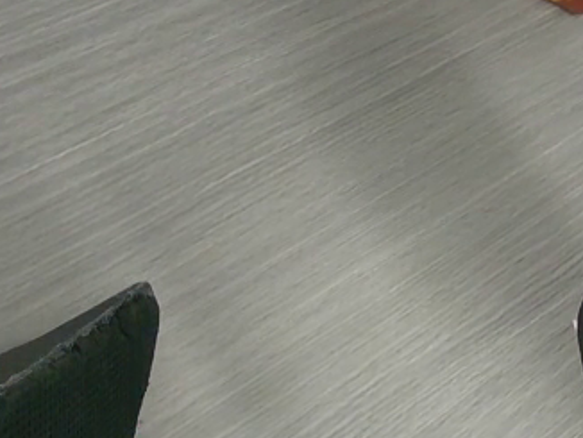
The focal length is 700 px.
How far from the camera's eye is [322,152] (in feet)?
1.36

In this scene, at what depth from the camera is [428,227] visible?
1.375 ft

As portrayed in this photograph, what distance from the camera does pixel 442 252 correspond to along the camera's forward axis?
0.42m

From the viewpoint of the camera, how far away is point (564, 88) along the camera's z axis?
459mm

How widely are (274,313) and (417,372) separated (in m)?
0.09

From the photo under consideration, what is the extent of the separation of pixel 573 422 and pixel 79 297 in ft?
0.97

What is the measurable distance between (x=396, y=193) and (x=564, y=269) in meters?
0.12

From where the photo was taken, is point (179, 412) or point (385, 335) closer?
point (179, 412)

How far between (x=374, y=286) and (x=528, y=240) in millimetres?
108

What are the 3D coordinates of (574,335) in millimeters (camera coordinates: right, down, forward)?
(179, 74, 424)

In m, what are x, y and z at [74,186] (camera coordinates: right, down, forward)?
(-0.112, -0.017, 0.384)

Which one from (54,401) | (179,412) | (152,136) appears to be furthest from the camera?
(152,136)

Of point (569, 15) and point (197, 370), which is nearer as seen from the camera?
point (197, 370)

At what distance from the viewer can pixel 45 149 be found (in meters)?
0.39

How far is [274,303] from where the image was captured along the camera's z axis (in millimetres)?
392

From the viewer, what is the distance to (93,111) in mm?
394

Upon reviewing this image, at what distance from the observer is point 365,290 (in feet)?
1.32

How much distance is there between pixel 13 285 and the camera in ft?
1.21

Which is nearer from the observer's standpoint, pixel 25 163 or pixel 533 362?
pixel 25 163

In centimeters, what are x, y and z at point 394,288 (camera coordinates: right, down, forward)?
(6.1, 4.1, 40.7)

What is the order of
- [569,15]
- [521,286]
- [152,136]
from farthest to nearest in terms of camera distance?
[569,15] > [521,286] > [152,136]

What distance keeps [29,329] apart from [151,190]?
0.301 feet

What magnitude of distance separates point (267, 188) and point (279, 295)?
0.06m
